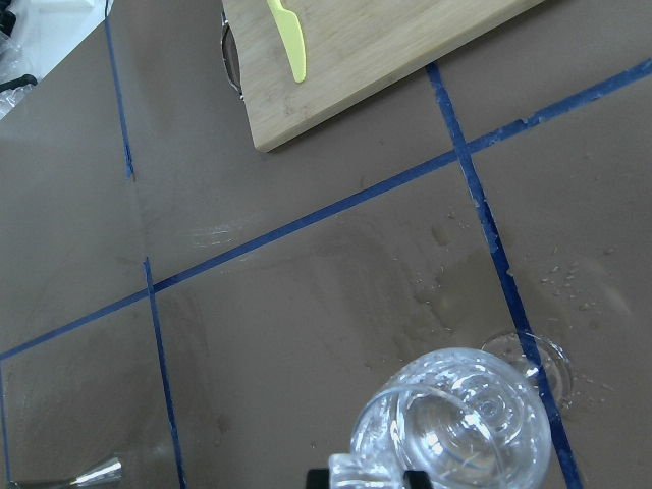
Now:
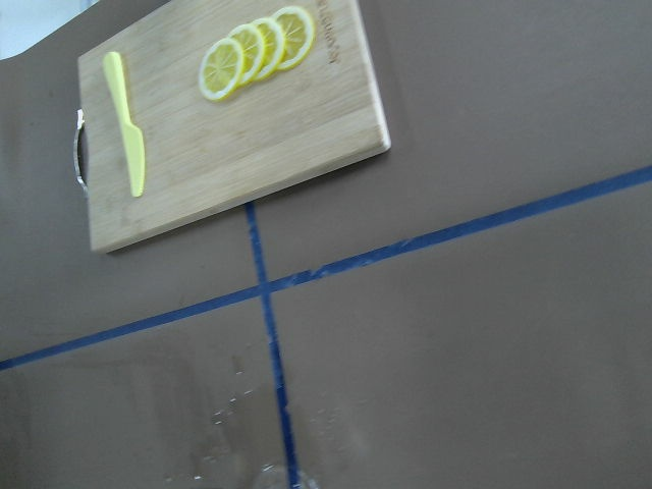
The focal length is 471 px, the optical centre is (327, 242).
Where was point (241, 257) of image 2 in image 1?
[430, 123]
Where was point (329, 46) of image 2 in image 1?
out of view
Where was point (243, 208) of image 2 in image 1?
[425, 71]
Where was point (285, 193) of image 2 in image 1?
[477, 42]
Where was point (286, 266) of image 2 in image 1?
[489, 121]
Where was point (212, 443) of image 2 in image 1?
[418, 323]
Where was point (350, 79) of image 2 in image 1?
out of view
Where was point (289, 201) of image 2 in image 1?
[484, 49]
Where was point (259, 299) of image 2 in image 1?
[457, 163]
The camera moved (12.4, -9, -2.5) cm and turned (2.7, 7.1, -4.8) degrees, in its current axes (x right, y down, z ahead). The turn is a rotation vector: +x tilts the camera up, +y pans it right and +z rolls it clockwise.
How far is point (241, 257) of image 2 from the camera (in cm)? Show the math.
Same point in image 1: (430, 123)
Lens distortion: small
Corrected for the turn = (430, 123) rotated by (-2.7, -7.1, 4.8) degrees = (378, 155)
Parallax in x = 378 - 241 = 137 px
Pixels from centre = 378 - 327 = 51 px
Depth = (focal length · move right - pixels from centre · move ahead) / parallax = (471 · 12.4 - 51 · (-2.5)) / 137 = (5840.4 - (-127.5)) / 137 = 5967.9 / 137 = 43.6 cm
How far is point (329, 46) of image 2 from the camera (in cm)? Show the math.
Same point in image 1: out of view, so can't triangulate
Depth ≈ 41.1 cm
